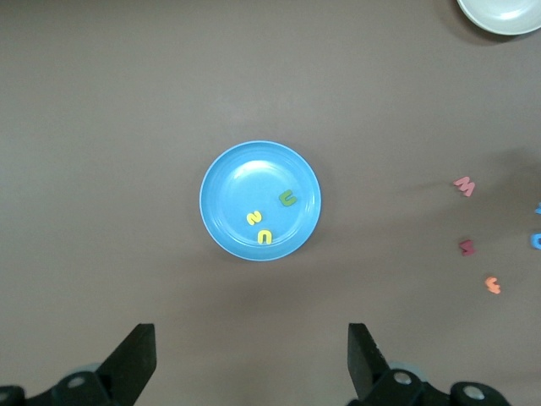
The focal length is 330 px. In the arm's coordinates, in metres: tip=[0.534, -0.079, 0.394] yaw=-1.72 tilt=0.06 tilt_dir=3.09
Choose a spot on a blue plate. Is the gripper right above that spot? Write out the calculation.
Blue plate: pixel (259, 196)
Where the gripper would land: (265, 209)
Error right in the picture ≈ -0.009 m
Error up in the picture ≈ 0.023 m
Picture right, in the arm's axes = (cos(yaw), sin(yaw)) = (cos(-1.72), sin(-1.72)) = (-0.149, -0.989)
Picture up, in the arm's axes = (-sin(yaw), cos(yaw)) = (0.989, -0.149)
Move = error right × picture right + error up × picture up = -0.009 × (-0.149, -0.989) + 0.023 × (0.989, -0.149) = (0.024, 0.005) m
New position = tip + move = (0.534, -0.079) + (0.024, 0.005) = (0.558, -0.074) m
Length of the move = √(0.024² + 0.005²) = 0.025 m
Lined up (within 0.02 m)? 0.025 ≥ 0.02, so no
